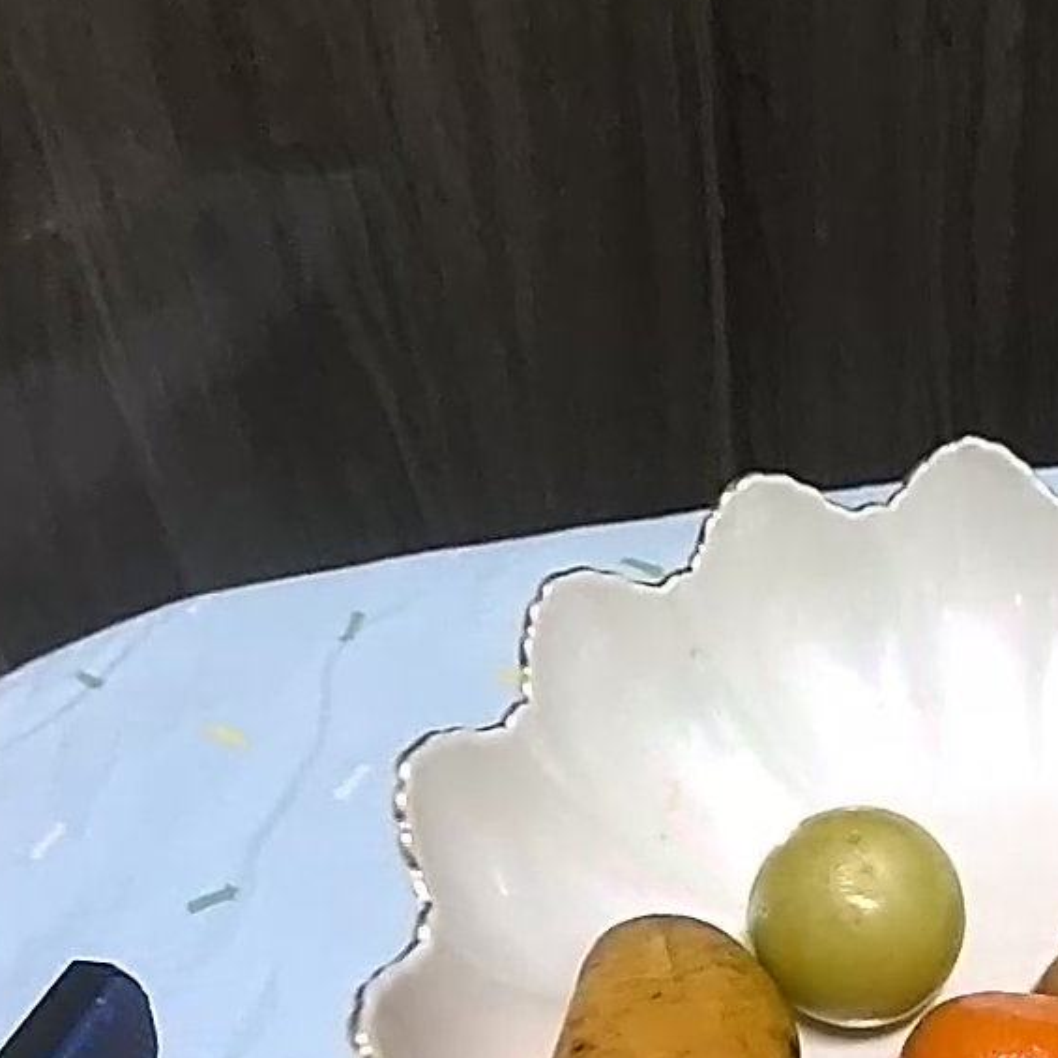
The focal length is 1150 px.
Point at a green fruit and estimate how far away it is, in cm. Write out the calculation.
Pixel: (856, 907)
Endpoints: (749, 917), (963, 917)
Apparent size = 963 − 749 = 214 px
True size ≈ 4.5 cm
Depth = focal length × true size ÷ apparent size = 1150 × 4.5 ÷ 214 = 24.2 cm
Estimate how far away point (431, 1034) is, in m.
0.199
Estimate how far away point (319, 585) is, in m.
0.396
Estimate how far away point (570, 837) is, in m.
0.262
